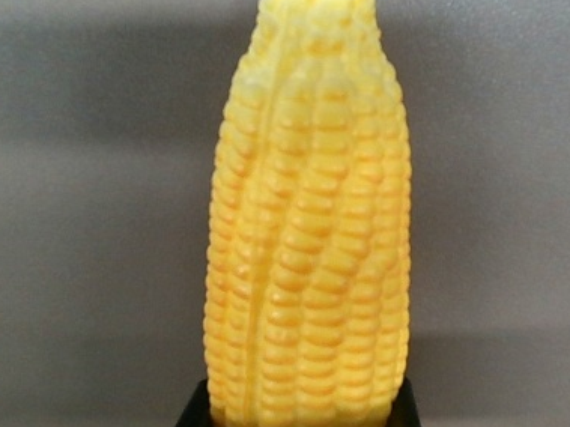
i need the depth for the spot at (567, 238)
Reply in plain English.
0.148 m, roughly.
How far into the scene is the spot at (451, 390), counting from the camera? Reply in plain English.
About 0.167 m from the camera.
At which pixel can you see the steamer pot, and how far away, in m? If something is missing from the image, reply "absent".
absent
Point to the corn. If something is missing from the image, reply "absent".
(306, 208)
